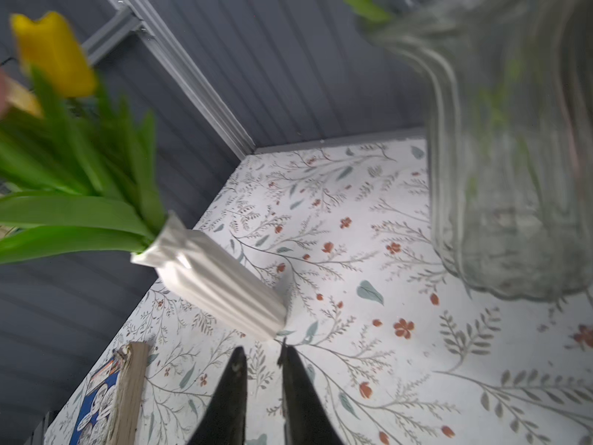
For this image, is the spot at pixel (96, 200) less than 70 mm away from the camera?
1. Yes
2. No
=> 2.
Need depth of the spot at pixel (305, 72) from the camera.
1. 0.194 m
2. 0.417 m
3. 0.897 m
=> 2.
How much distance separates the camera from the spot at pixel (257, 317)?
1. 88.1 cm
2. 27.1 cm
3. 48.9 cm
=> 2.
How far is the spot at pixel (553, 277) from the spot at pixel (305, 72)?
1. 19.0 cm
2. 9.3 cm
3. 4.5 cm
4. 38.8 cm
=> 4.
